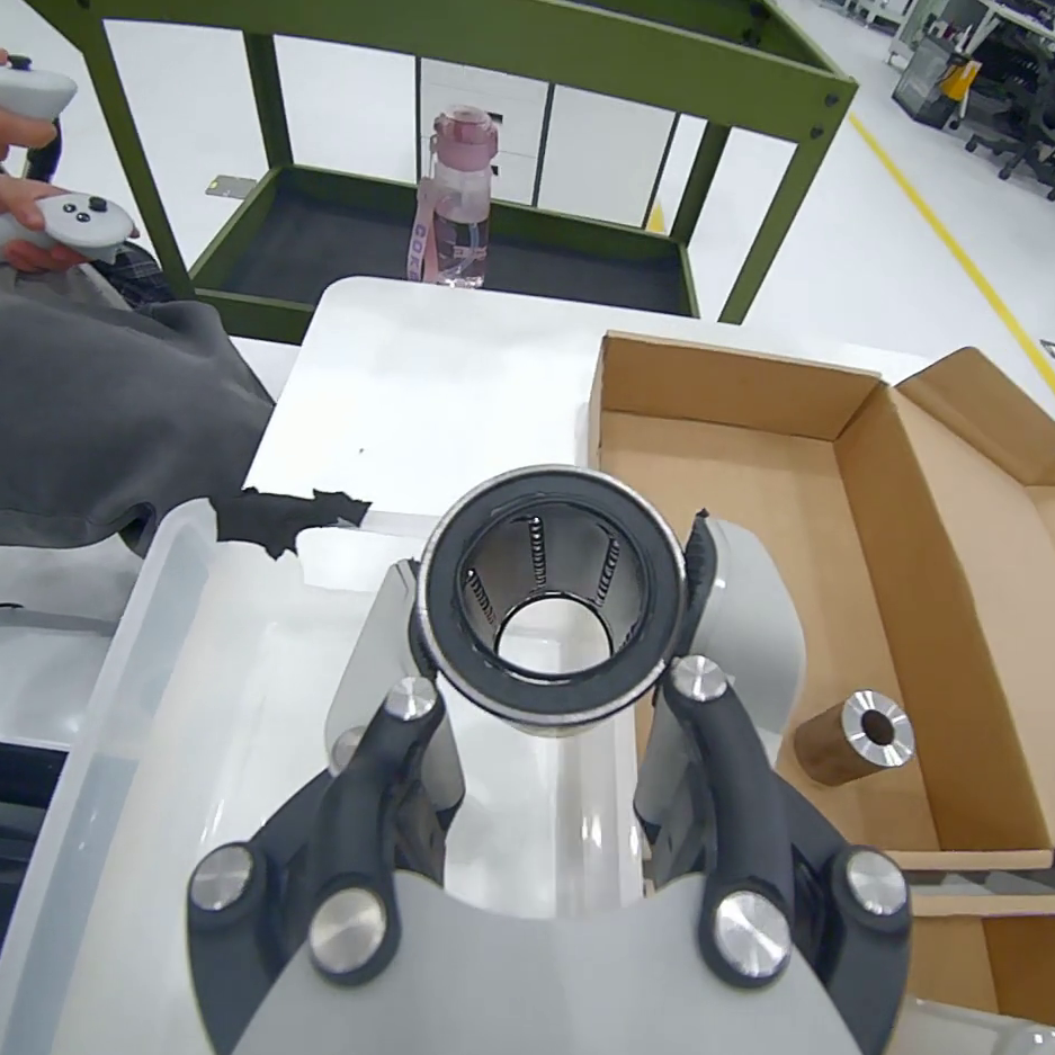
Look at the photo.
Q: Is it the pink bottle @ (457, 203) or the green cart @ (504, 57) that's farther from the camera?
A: The pink bottle is farther.
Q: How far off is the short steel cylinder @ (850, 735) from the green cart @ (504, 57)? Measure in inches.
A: My estimate is 22.1 inches.
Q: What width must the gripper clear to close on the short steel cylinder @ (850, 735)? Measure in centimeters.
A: Roughly 3.8 centimeters.
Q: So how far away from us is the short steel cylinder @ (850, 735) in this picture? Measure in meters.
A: About 0.260 meters from the camera.
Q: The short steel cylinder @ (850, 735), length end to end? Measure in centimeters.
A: close to 6.2 centimeters
